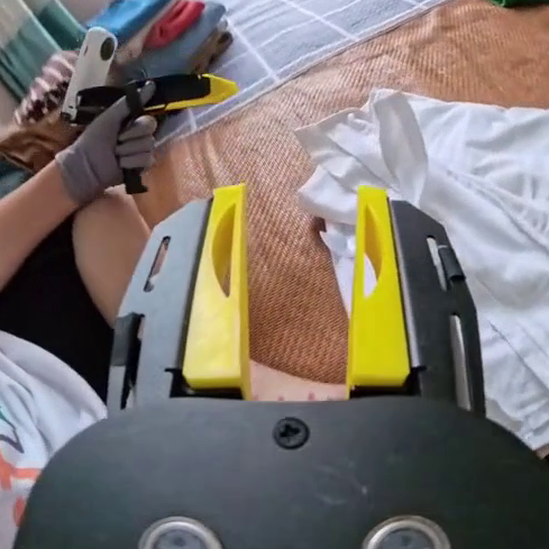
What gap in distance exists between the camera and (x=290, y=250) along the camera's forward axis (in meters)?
0.49

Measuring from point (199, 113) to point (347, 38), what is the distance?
0.45m

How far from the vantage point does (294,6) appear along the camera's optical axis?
865 mm

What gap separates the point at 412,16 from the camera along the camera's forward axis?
23.62 inches

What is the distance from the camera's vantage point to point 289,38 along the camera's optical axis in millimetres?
767

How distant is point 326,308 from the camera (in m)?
0.43

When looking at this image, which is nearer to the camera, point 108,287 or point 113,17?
point 108,287

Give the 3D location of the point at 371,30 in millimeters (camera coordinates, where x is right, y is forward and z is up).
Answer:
(247, 639, 634)

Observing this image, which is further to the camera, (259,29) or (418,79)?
(259,29)

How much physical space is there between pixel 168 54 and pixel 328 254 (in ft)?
2.49

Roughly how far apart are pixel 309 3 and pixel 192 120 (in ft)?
2.12

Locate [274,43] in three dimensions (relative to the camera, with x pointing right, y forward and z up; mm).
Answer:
(-18, 787, 690)

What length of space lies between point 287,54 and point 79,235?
0.70 meters

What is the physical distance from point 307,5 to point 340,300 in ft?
3.46

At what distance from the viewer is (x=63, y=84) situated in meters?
0.59

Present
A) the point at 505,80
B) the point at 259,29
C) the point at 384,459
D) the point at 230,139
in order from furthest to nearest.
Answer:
the point at 259,29 > the point at 230,139 > the point at 505,80 > the point at 384,459

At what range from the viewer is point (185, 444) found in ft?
0.17

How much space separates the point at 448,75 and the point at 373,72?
0.17 metres

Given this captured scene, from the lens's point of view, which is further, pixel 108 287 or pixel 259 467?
pixel 108 287

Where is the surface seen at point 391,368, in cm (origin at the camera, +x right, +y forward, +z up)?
(2.5, 6.6, -2.2)

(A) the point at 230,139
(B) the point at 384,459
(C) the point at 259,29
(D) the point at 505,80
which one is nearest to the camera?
(B) the point at 384,459

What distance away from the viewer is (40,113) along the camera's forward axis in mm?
593

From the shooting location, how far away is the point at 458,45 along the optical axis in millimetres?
502
